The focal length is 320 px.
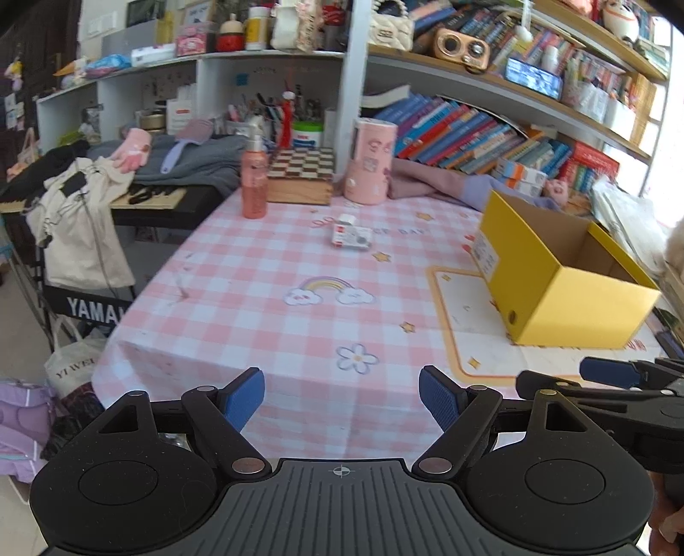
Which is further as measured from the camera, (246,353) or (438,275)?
(438,275)

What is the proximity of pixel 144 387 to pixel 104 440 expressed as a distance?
341mm

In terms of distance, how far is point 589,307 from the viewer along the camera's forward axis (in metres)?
0.304

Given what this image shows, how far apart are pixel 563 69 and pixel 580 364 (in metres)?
0.860

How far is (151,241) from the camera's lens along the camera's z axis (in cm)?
96.3

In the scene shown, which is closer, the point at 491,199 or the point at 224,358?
the point at 224,358

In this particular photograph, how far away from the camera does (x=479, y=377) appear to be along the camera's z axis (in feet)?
1.000

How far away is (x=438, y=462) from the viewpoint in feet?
0.198

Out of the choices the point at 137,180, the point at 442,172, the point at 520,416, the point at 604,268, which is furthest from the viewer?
the point at 442,172

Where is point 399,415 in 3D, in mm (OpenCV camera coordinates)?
(55, 118, 297)

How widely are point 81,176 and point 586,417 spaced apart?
841 mm

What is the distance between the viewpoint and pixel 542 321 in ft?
1.052

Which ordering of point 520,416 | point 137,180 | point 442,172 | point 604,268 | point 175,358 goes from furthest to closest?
1. point 442,172
2. point 137,180
3. point 604,268
4. point 175,358
5. point 520,416

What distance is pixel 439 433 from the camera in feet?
1.041

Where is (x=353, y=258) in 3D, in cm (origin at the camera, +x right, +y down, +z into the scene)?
(1.3, -5.3, 44.9)

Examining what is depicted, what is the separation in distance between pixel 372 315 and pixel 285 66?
2.958 ft

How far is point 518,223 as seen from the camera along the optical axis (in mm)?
360

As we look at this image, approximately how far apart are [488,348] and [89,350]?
118.2 centimetres

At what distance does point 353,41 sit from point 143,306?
662 millimetres

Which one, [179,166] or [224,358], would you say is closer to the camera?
[224,358]

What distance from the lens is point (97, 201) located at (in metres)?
0.491

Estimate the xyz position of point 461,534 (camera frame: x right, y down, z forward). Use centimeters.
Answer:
(2.0, 4.0, 4.0)

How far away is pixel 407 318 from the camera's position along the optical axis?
0.362 m
